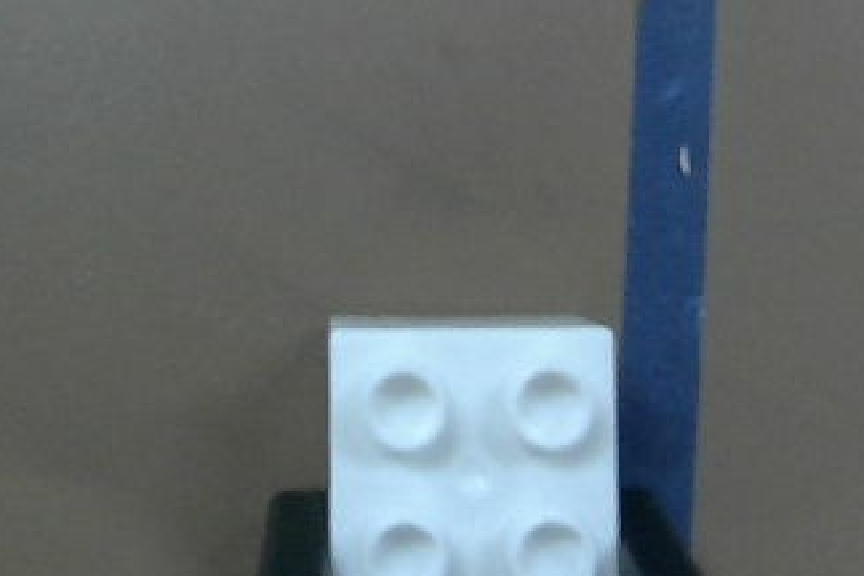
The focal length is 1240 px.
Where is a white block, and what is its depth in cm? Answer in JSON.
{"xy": [470, 497], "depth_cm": 13.9}
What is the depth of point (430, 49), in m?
0.160
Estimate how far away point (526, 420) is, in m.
0.139
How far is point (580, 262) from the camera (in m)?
0.157
